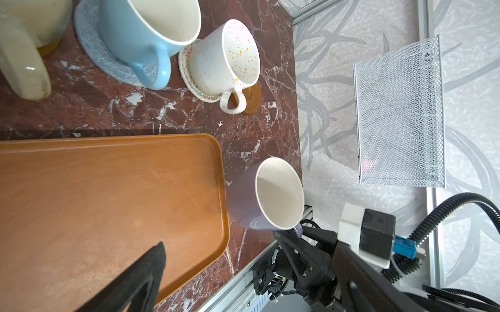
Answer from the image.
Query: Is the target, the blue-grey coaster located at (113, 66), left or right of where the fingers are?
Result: left
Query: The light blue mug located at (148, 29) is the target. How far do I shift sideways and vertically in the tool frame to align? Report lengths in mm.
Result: 89mm left and 112mm up
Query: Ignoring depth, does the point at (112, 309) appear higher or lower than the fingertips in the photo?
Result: lower
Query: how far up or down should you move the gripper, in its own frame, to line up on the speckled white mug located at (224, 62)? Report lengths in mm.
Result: 87mm up
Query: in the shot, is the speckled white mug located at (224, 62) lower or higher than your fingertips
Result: higher
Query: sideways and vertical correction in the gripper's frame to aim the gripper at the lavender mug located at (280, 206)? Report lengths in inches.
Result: 2.0in right and 4.0in down
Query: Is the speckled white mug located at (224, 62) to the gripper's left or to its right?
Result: left
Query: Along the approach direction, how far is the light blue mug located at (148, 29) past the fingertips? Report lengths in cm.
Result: 12.9cm
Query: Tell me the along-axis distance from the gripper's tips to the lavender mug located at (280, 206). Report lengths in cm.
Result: 14.9cm
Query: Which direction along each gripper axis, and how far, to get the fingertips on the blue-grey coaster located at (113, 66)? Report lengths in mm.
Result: 169mm left, 82mm up and 187mm forward
